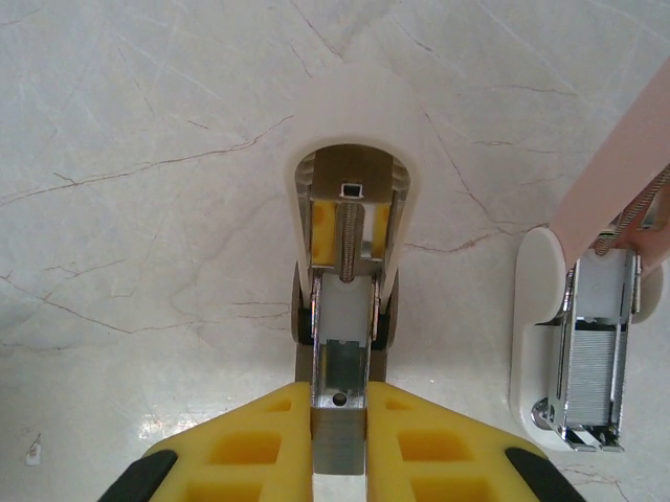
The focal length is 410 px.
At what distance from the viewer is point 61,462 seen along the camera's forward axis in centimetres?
13.8

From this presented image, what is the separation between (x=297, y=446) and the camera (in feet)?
0.212

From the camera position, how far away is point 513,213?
12.5 cm

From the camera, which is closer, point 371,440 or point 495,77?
point 371,440

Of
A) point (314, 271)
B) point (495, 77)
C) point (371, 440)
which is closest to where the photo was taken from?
point (371, 440)

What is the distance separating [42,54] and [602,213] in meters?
0.164

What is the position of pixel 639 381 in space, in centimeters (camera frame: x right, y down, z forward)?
(9.6, 4.0, 12.7)

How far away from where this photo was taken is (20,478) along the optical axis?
0.139 metres

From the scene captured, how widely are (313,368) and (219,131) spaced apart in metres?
0.078

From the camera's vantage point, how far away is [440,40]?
0.402 ft

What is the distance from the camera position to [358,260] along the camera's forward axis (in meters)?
0.089

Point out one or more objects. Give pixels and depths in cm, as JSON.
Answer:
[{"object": "opened stapler", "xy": [352, 173], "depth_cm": 6.7}, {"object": "staples", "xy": [340, 452], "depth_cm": 9.1}]

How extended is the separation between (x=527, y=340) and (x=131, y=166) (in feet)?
0.432

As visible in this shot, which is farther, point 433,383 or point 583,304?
point 433,383

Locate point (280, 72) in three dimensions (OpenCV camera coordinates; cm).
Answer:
(-1.5, -5.5, 12.6)

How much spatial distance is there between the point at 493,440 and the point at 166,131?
4.76 inches

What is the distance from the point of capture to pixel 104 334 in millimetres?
134

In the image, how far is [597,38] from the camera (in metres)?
0.120
